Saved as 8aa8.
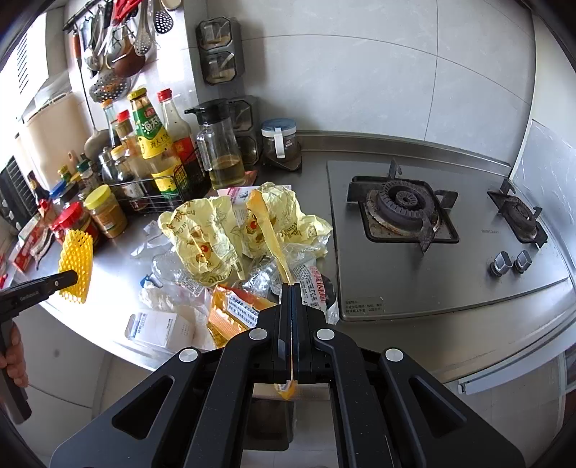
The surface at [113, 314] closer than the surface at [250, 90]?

Yes.

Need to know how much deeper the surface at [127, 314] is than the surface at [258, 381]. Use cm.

20.6

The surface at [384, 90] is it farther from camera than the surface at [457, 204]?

Yes.

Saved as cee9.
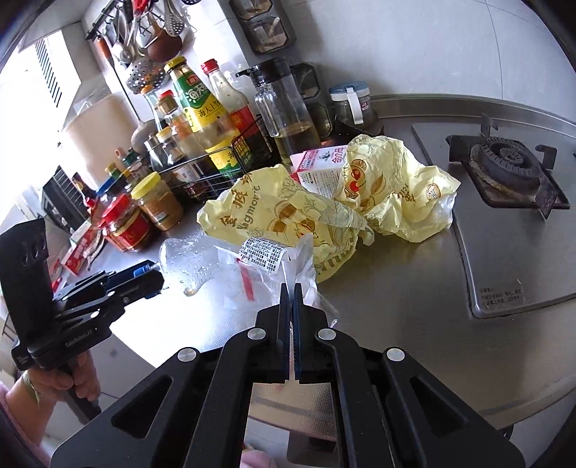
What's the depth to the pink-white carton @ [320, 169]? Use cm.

24.7

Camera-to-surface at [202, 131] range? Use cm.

30.2

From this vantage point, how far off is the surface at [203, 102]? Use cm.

27.4

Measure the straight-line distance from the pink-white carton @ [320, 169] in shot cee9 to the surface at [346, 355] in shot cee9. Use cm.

21.7

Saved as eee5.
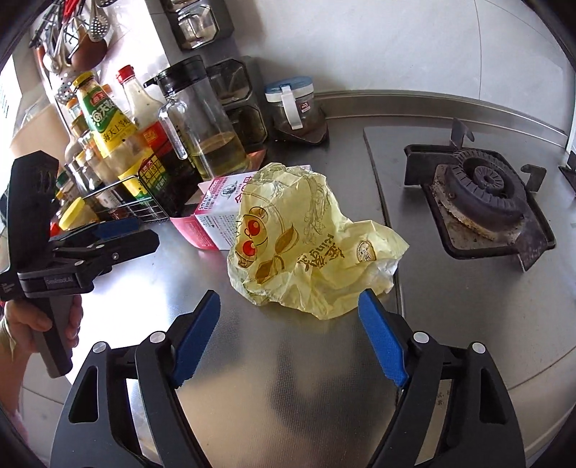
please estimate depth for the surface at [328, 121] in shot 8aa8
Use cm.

54.2

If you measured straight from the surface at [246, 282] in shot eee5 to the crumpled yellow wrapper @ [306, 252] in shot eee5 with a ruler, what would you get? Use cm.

4.9

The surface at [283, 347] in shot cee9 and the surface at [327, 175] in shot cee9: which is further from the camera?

surface at [327, 175] in shot cee9

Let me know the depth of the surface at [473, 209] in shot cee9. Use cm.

18.4

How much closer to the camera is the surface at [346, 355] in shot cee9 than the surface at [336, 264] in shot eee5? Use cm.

10.3

